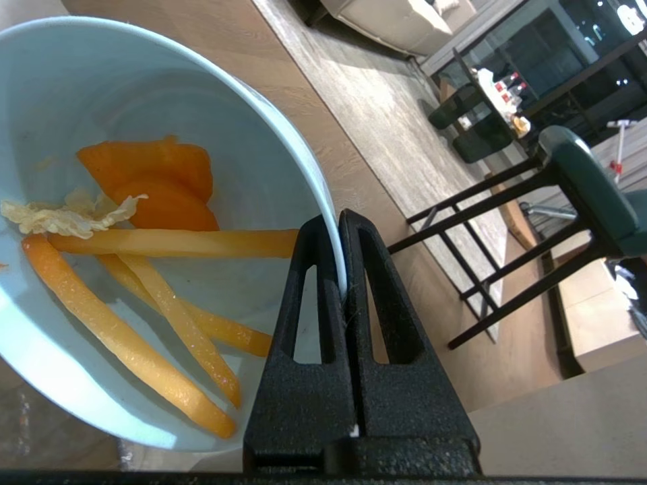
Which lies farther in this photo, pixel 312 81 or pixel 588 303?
pixel 588 303

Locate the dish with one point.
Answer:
(31, 121)

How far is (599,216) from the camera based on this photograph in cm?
110.9

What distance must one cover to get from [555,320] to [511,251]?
0.51 metres

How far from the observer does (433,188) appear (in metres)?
2.12

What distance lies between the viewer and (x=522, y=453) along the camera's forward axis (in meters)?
0.60

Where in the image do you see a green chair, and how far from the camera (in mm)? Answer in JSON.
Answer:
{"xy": [610, 203], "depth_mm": 1088}

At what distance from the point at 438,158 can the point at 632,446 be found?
2124 mm

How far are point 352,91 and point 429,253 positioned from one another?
32.17 inches

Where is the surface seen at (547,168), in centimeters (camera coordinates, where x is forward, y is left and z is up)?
(112.4, -56.4, 18.7)

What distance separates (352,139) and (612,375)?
3.972ft

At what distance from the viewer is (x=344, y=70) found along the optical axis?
2.04 m

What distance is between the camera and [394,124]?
7.176 feet

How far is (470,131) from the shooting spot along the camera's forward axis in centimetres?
289.8

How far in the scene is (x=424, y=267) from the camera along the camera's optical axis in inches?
62.02

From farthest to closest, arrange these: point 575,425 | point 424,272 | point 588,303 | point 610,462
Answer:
point 588,303 → point 424,272 → point 575,425 → point 610,462

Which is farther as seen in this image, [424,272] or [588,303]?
[588,303]

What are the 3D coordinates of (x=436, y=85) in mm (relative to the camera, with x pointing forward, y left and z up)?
(3734, -951, 1325)

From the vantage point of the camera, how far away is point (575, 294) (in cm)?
272.9
